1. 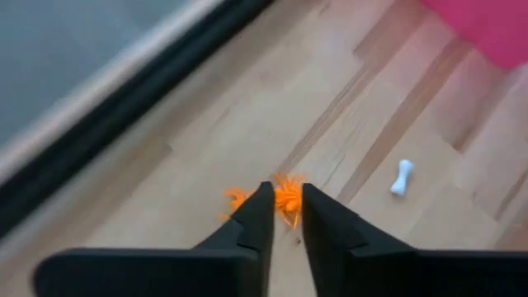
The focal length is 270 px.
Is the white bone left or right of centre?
Right
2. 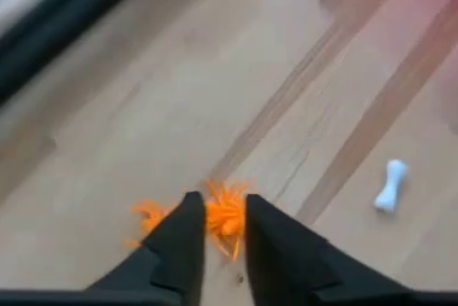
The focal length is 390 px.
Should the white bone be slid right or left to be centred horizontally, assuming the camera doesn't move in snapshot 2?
Left
